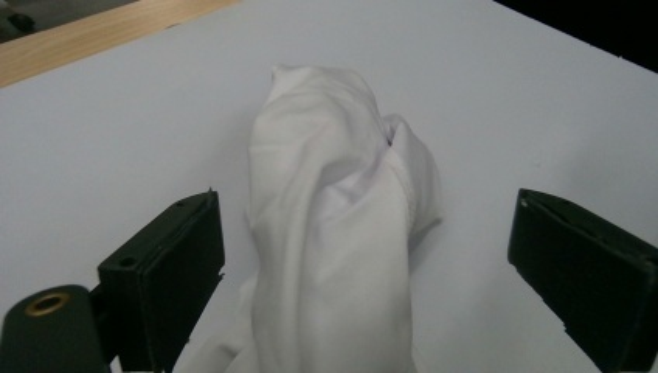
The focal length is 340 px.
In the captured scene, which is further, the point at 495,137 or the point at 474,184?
the point at 495,137

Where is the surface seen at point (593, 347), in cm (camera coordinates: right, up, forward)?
(5.4, -3.3, 6.8)

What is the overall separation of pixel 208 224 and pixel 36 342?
0.040 metres

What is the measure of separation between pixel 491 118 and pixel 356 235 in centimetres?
18.6

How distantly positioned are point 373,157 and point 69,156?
185 millimetres

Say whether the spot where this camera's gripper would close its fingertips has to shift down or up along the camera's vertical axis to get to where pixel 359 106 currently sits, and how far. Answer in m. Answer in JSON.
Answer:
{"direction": "up", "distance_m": 0.039}

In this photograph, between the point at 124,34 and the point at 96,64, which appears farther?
the point at 124,34

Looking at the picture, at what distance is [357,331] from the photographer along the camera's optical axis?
0.277 feet

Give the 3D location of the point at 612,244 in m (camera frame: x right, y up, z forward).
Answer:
(0.055, -0.011, 0.065)

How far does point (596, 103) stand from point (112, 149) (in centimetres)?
33.8

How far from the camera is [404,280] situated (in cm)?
9.1

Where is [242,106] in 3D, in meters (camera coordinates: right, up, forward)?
(-0.058, 0.054, 0.227)

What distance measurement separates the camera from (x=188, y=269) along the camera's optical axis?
7.6cm

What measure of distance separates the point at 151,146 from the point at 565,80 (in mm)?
309

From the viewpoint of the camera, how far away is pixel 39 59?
27.3 cm

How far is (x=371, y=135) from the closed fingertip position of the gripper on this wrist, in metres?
0.028

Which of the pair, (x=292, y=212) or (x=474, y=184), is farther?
(x=474, y=184)

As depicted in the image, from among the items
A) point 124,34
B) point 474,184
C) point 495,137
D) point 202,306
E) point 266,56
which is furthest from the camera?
point 124,34

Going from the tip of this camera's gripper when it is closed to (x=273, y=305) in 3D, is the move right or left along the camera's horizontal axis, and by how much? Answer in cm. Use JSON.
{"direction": "left", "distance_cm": 2.4}

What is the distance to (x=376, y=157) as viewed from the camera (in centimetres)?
11.6

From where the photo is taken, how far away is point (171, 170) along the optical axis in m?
0.193

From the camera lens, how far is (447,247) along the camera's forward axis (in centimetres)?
17.6

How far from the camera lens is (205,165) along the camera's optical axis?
196 mm

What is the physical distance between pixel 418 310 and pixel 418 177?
7.1cm

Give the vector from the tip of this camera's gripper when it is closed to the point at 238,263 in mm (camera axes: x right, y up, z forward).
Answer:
(-54, -30, 51)

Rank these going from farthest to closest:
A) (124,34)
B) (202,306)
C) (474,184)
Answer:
(124,34)
(474,184)
(202,306)

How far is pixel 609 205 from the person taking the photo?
0.647 feet
